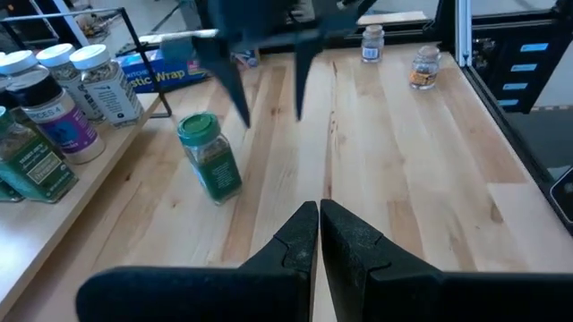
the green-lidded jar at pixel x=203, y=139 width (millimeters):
44
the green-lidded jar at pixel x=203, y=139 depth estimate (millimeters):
295
